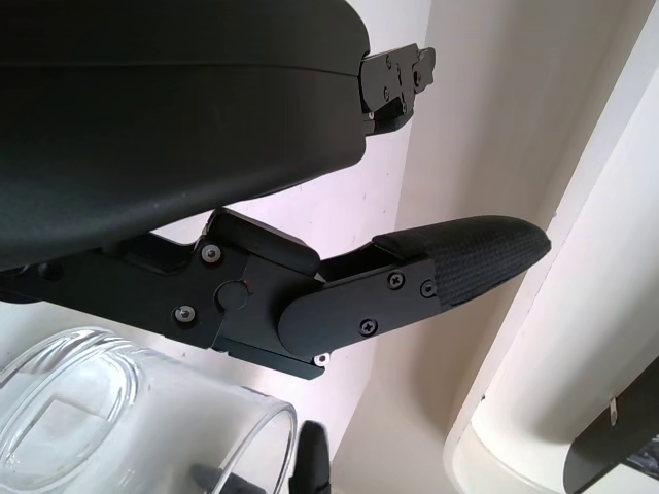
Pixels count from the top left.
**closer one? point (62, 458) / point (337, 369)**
Point (62, 458)

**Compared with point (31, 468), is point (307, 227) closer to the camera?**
Nope

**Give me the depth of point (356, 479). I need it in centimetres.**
Approx. 125.1 centimeters

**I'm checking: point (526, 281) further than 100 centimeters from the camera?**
Nope

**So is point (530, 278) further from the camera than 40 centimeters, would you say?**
Yep

